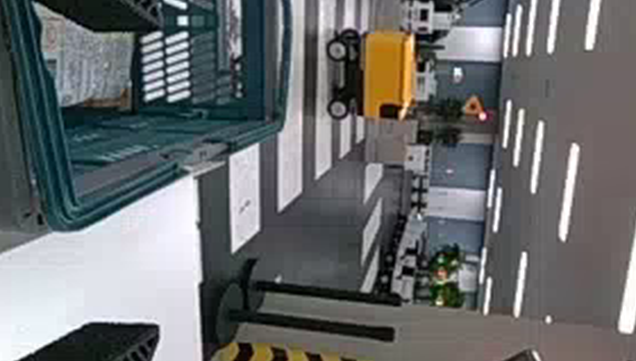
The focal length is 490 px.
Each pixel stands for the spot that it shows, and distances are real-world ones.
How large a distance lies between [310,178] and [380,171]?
14.128 ft

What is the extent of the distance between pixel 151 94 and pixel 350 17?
4788 millimetres

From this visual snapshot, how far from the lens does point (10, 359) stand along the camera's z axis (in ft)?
1.27

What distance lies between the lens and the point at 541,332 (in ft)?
9.15

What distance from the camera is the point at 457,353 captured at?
2.58 meters

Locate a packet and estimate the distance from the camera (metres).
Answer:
(85,62), 0.373 metres

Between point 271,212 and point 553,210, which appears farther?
point 553,210

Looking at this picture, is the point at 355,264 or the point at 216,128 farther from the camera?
the point at 355,264

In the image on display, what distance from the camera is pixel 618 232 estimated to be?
4.27 m

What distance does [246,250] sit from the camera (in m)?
2.84

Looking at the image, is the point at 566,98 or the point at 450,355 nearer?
the point at 450,355

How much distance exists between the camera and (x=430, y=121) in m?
12.93

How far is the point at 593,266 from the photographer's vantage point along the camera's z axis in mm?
4869

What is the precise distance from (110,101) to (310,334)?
2.45 metres

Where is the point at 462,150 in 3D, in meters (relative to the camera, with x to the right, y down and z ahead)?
(3.931, -0.807, 13.188)

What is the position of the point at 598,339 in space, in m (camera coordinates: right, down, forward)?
(1.606, 0.912, 2.715)

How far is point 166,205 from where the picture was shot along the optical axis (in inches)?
22.96

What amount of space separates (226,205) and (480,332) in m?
1.61
